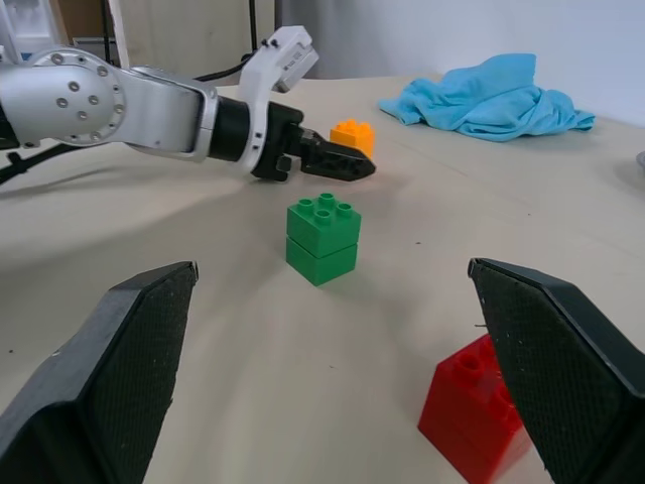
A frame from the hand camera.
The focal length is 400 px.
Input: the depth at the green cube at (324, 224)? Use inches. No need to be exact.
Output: 9in.
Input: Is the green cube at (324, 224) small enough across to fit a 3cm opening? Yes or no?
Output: No.
